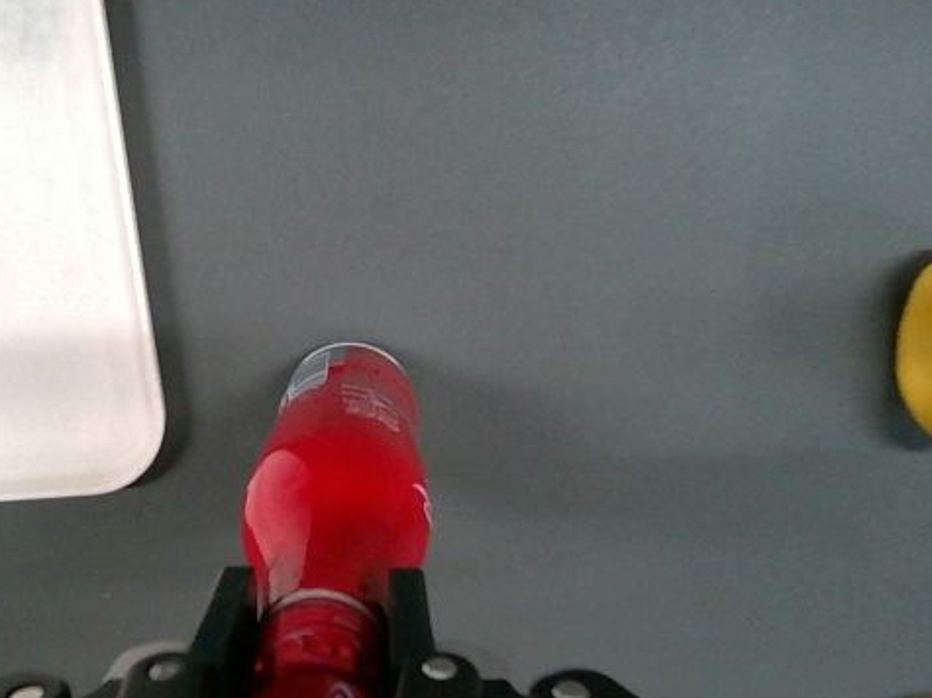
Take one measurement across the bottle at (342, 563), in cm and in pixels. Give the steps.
Actual span ≈ 3.9 cm
Endpoints: (250, 563), (420, 563)
Apparent span = 420 − 250 = 170 px
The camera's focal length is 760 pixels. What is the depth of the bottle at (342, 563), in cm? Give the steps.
Distance = focal length × actual span ÷ apparent span = 760 × 3.9 ÷ 170 = 17.4 cm
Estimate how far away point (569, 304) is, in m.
0.304
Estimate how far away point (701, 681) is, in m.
0.343
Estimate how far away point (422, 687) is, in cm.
10.4
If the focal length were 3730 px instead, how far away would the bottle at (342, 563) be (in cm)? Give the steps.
Distance = focal length × actual span ÷ apparent span = 3730 × 3.9 ÷ 170 = 85.6 cm
